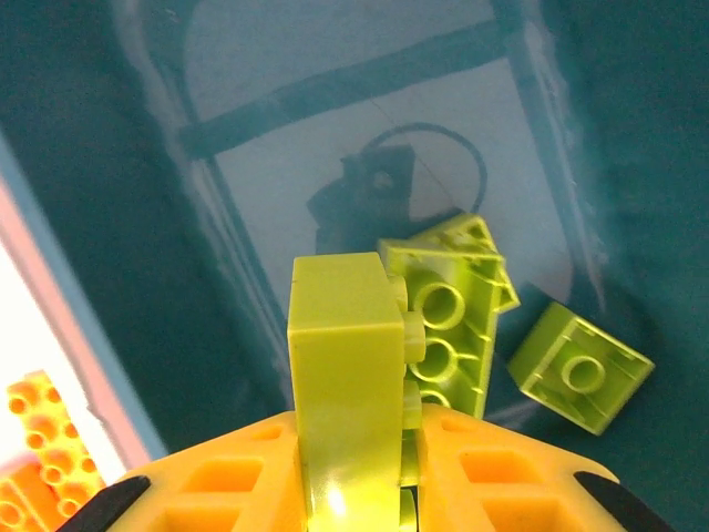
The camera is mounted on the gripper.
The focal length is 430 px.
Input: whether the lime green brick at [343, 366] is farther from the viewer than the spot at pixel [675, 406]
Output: Nope
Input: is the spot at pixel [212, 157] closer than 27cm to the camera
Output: Yep
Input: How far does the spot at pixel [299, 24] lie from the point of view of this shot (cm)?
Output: That's 14.7cm.
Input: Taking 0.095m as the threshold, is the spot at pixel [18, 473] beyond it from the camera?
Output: Yep
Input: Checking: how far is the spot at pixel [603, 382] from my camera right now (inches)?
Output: Roughly 5.9in.
